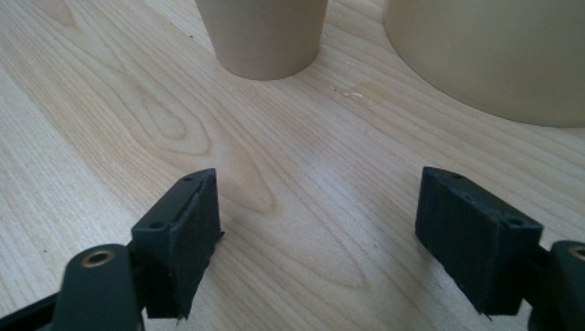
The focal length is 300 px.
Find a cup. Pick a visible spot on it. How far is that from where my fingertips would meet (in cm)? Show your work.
Where the fingertips would meet: pixel (315, 182), depth ≈ 11.2 cm
Cup: pixel (265, 31), depth ≈ 11.7 cm
Forward = object depth − fingertip depth = 11.7 − 11.2 = 0.5 cm
Right of the fingertips ≈ -1.9 cm
Down from the fingertips ≈ -5.9 cm
Total distance = √(forward² + right² + down²) = √(0.5² + (-1.9)² + (-5.9)²) = 6.2 cm
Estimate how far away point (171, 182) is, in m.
0.114
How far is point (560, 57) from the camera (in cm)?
10.2
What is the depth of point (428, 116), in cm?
13.0
